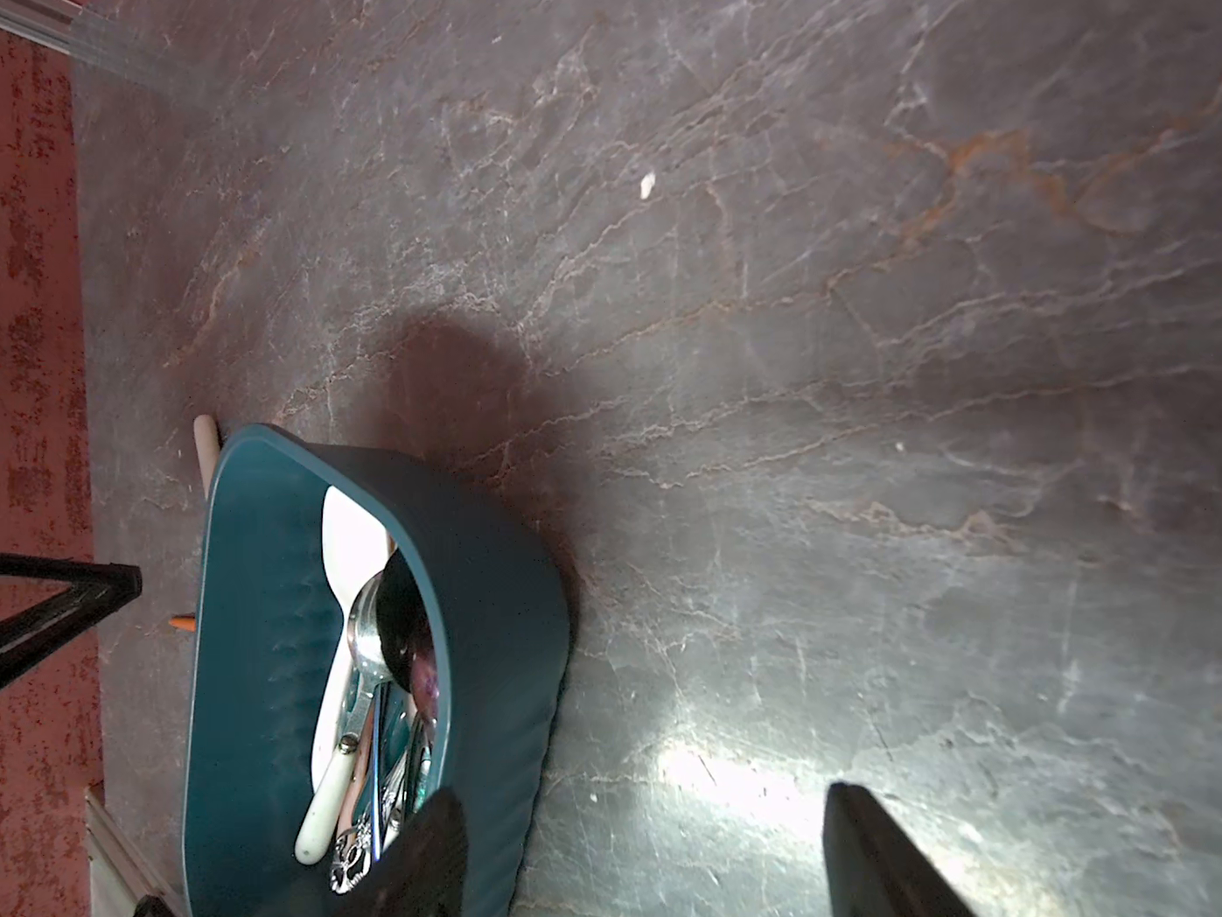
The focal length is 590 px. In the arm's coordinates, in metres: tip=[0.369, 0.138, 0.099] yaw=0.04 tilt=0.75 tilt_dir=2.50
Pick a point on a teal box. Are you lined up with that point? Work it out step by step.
Teal box: pixel (488, 612)
Where the gripper would land if lowered straight down: (829, 679)
Error right in the picture ≈ -0.084 m
Error up in the picture ≈ 0.015 m
Picture right, in the arm's axes = (cos(yaw), sin(yaw)) = (cos(0.04), sin(0.04)) = (0.999, 0.040)
Picture up, in the arm's axes = (-sin(yaw), cos(yaw)) = (-0.040, 0.999)
Move = error right * picture right + error up * picture up = -0.084 * (0.999, 0.040) + 0.015 * (-0.040, 0.999) = (-0.085, 0.012) m
New position = tip + move = (0.369, 0.138) + (-0.085, 0.012) = (0.284, 0.150) m
Distance to move = sqrt((-0.085)^2 + 0.012^2) = 0.086 m
Lined up (within 0.02 m)? 0.086 >= 0.02, so no
